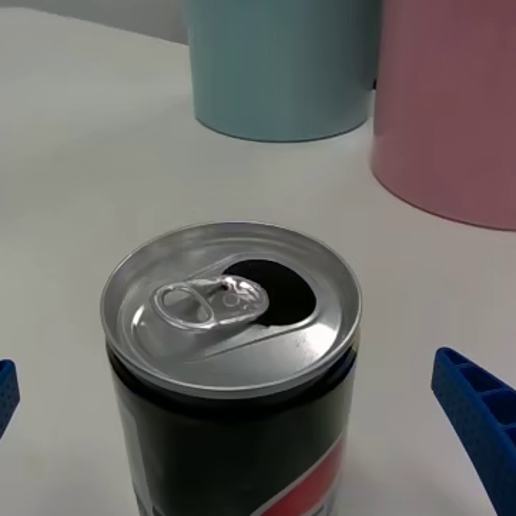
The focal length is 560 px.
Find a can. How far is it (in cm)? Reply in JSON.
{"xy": [233, 436], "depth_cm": 9.8}
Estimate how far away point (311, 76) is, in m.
0.399
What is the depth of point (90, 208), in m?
0.350
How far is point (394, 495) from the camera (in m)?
0.183
